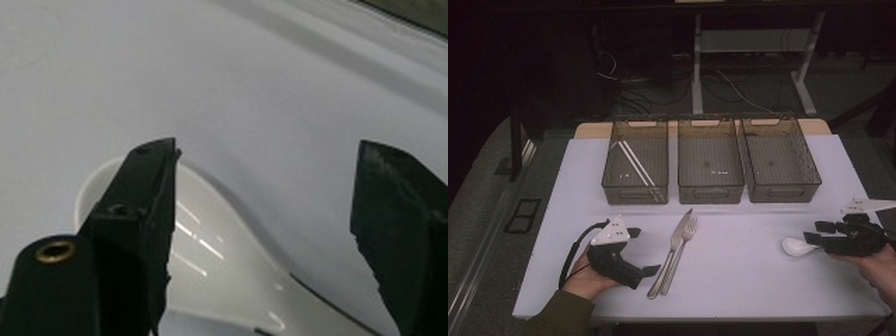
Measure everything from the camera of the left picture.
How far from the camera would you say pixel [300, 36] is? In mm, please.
Approximately 185 millimetres.
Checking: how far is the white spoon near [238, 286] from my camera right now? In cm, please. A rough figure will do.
The camera is 14 centimetres from the white spoon near [238, 286].
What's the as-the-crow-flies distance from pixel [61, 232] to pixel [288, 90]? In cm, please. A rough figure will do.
Looks like 10 centimetres.
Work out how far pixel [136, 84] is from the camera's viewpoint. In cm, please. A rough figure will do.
Roughly 19 centimetres.
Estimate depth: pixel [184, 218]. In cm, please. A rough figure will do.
Somewhere near 16 centimetres.
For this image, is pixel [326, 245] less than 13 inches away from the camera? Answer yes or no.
yes
